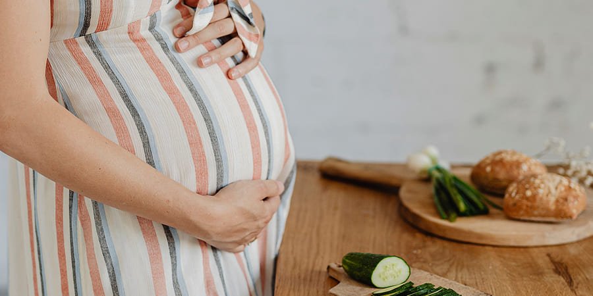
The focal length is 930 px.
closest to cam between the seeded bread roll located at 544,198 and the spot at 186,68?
The spot at 186,68

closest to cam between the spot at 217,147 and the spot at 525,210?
The spot at 217,147

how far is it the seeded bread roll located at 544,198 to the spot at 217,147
45.7 centimetres

